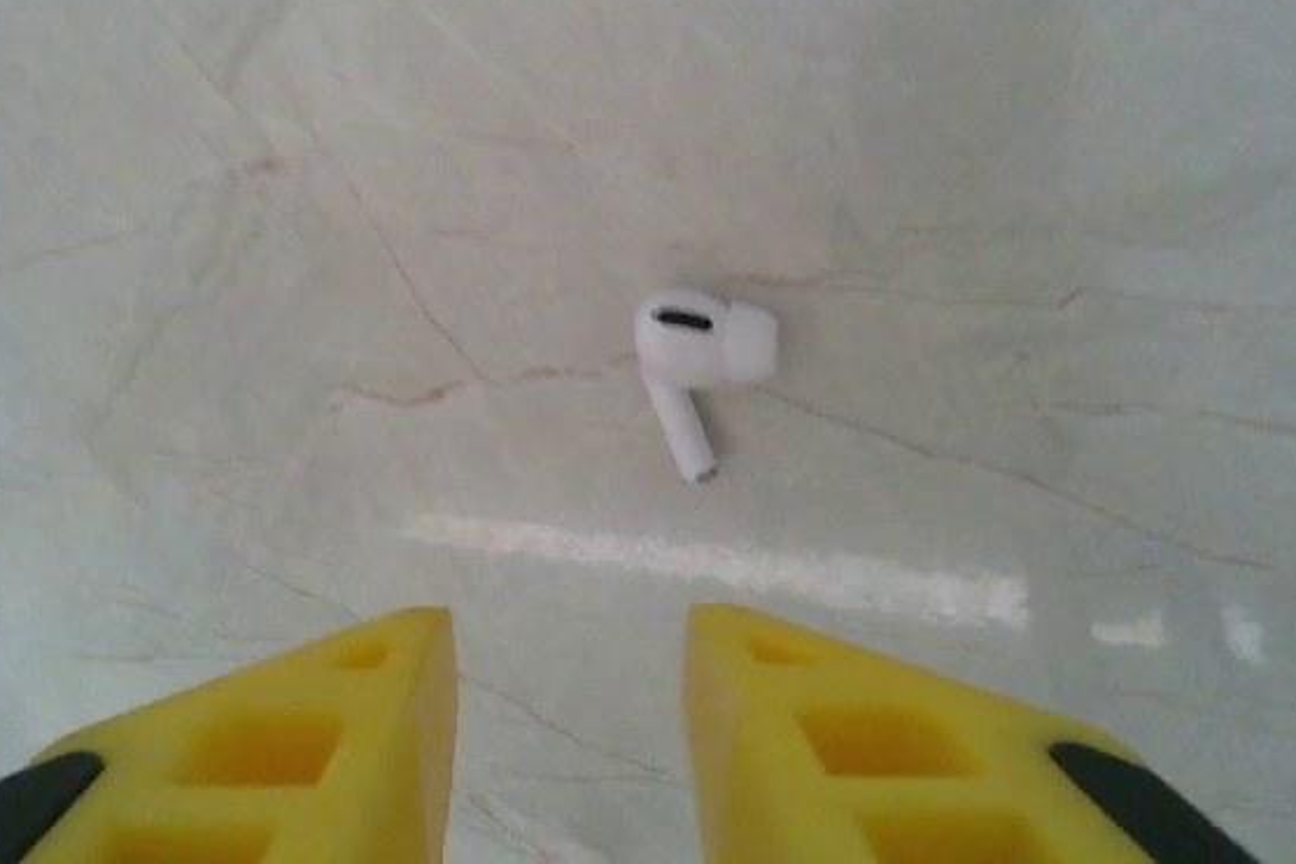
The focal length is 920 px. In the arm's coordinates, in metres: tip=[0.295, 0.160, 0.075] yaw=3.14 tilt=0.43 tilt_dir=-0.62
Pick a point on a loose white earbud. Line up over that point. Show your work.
Loose white earbud: at (700, 357)
Spot straight below the gripper: (705, 439)
Offset right in the picture: about 0.001 m
Offset up in the picture: about 0.017 m
Picture right, in the arm's axes = (cos(yaw), sin(yaw)) = (cos(3.14), sin(3.14)) = (-1.000, 0.002)
Picture up, in the arm's axes = (-sin(yaw), cos(yaw)) = (-0.002, -1.000)
Move = offset right * picture right + offset up * picture up = 0.001 * (-1.000, 0.002) + 0.017 * (-0.002, -1.000) = (-0.001, -0.017) m
Goal = tip + move = (0.295, 0.160) + (-0.001, -0.017) = (0.294, 0.143) m
Distance to move = sqrt((-0.001)^2 + (-0.017)^2) = 0.017 m
Lined up already (within 0.02 m)? 0.017 < 0.02, so yes
